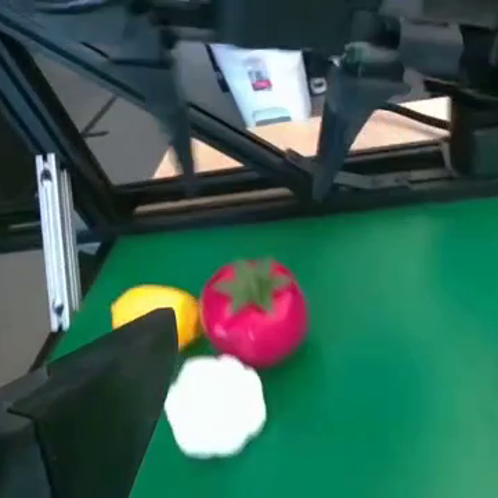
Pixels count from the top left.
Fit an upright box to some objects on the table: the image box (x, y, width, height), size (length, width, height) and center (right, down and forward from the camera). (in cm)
red tomato: [201, 260, 107, 108], [6.1, 5.0, 6.7], [0.8, 5.2, 28.8] cm

